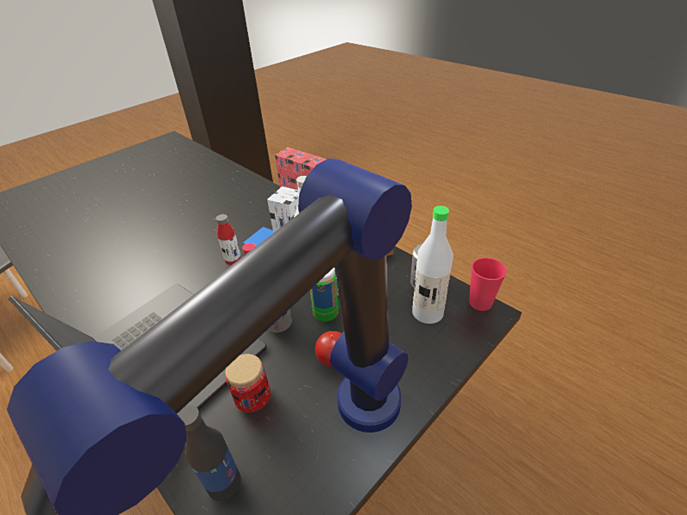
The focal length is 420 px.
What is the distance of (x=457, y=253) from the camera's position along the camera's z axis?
8.073ft

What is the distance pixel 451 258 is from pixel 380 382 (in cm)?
33.2

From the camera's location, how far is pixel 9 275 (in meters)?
2.22

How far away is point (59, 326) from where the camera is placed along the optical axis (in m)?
0.86

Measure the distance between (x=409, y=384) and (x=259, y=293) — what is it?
0.58 m

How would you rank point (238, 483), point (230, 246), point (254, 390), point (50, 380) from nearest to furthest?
point (50, 380) → point (238, 483) → point (254, 390) → point (230, 246)

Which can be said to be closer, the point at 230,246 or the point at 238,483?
the point at 238,483

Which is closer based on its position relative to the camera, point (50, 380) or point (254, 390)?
point (50, 380)

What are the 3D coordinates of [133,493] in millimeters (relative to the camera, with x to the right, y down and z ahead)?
(-167, 189, 333)

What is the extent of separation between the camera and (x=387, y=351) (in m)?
0.71

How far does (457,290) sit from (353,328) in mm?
529

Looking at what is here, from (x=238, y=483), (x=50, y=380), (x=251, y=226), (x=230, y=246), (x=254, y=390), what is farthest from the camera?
(x=251, y=226)

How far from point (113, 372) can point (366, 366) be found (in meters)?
0.44

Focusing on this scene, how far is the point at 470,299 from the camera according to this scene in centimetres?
104.1

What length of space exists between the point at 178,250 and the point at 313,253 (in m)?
0.95

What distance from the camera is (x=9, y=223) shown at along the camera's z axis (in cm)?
141.6

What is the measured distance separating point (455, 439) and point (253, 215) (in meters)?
1.14

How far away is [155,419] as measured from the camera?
316 millimetres

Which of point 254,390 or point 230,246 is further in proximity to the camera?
point 230,246

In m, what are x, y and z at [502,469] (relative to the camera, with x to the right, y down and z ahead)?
(0.580, 0.771, 1.520)

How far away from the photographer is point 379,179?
1.573 feet

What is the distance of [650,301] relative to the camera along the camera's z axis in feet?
6.93

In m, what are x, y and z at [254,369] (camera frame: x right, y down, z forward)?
(-0.171, 0.216, 0.804)
